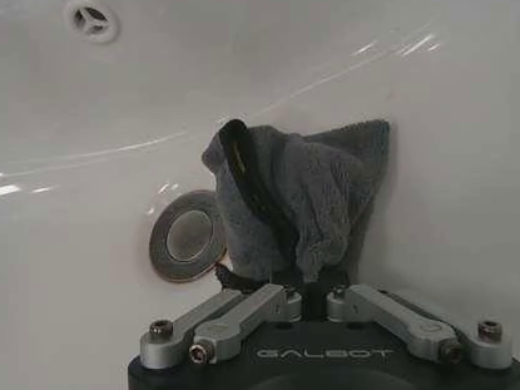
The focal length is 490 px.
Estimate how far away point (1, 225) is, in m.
0.341
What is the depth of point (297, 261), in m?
0.201
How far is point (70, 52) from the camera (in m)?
0.277
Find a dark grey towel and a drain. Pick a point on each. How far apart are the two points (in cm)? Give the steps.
Dark grey towel: at (321, 178), depth ≈ 21.0 cm
Drain: at (87, 18), depth ≈ 25.9 cm
Offset in the image plane ≈ 14.8 cm
Depth offset = 25.9 - 21.0 = 4.9 cm
Distance = √(offset in the image plane² + depth offset²) = √(14.8² + 4.9²) = 15.6 cm
